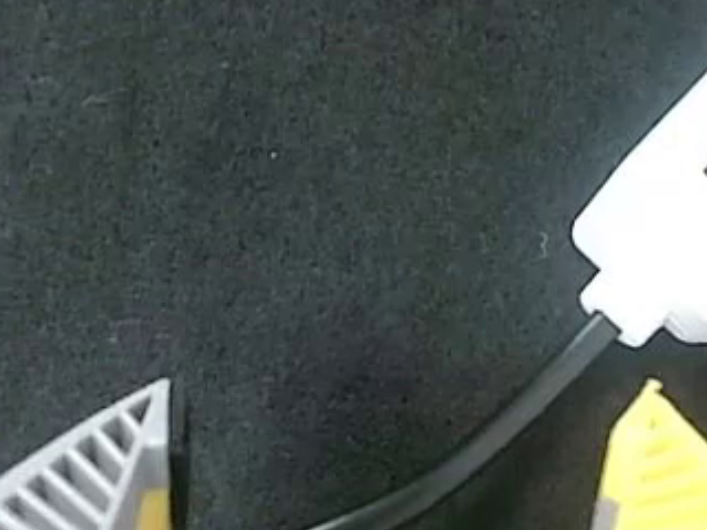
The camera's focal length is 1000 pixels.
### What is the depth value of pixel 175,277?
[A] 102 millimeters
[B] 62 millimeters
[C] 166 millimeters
[C]

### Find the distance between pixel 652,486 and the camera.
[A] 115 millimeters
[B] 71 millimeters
[A]

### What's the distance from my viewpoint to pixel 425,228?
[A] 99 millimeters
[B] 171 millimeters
[B]

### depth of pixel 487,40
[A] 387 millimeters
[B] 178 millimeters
[B]

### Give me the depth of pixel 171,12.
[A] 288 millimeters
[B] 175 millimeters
[B]

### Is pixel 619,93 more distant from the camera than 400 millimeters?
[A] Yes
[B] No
[B]

